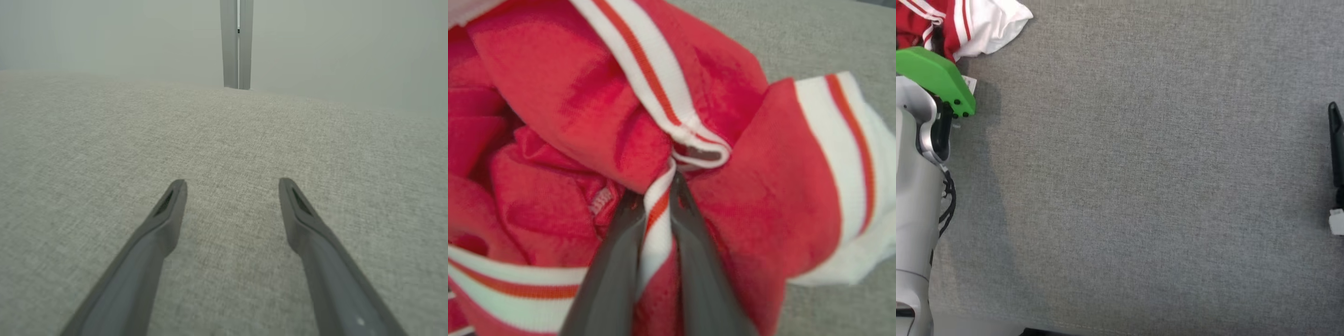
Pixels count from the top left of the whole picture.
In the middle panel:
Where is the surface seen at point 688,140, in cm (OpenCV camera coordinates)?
(0.6, -1.0, 8.8)

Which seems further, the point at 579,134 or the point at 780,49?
the point at 780,49

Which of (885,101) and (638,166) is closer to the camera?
(638,166)

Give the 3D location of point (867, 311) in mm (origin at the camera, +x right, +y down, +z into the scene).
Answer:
(67, 49, 89)

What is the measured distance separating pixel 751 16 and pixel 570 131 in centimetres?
14.3

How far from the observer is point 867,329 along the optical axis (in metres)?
0.087

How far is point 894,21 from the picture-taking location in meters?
0.168

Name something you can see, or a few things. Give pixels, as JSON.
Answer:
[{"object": "garment", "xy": [552, 106]}]

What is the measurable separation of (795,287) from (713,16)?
15.5cm

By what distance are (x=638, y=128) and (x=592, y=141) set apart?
17 millimetres

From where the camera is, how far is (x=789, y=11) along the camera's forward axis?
0.166 m

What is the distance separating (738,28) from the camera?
0.153 metres

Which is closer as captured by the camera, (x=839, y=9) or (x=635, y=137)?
(x=635, y=137)

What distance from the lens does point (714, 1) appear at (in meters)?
0.169

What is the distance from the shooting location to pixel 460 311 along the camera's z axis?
77 millimetres

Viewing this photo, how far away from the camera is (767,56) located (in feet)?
0.465

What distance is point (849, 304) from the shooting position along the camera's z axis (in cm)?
9.0

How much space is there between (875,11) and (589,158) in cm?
21.6
